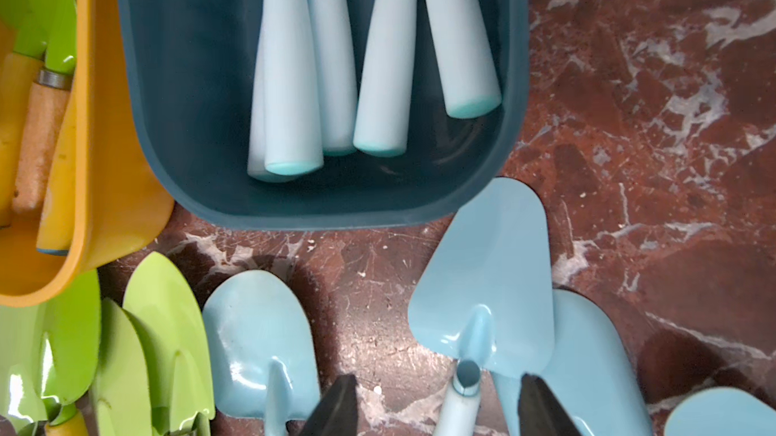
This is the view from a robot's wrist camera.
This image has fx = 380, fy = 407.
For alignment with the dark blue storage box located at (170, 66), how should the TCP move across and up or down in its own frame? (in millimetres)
left 125 millimetres, then up 50 millimetres
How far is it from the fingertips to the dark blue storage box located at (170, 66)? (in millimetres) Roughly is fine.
approximately 176 millimetres
